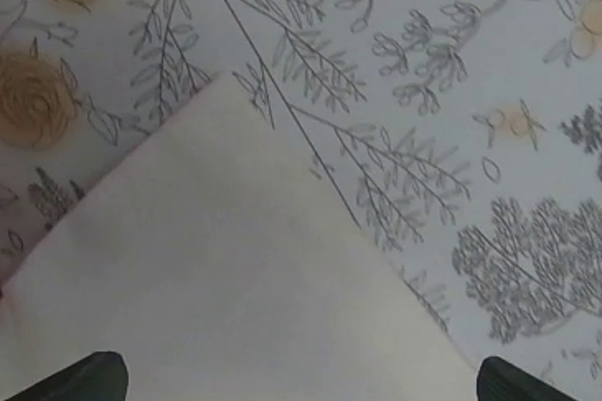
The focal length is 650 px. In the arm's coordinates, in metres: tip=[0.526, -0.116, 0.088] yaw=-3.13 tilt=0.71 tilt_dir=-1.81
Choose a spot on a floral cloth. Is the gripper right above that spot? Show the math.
Floral cloth: pixel (566, 96)
Spot straight below the gripper: (255, 308)
Error right in the image ~ 0.105 m
Error up in the image ~ 0.071 m
Image right, in the arm's axes = (cos(yaw), sin(yaw)) = (cos(-3.13), sin(-3.13)) = (-1.000, -0.012)
Image up, in the arm's axes = (-sin(yaw), cos(yaw)) = (0.012, -1.000)
Move = error right * image right + error up * image up = 0.105 * (-1.000, -0.012) + 0.071 * (0.012, -1.000) = (-0.104, -0.072) m
Goal = tip + move = (0.526, -0.116) + (-0.104, -0.072) = (0.422, -0.188) m
Distance to move = sqrt((-0.104)**2 + (-0.072)**2) = 0.126 m
Lined up (within 0.02 m)? 0.126 >= 0.02, so no
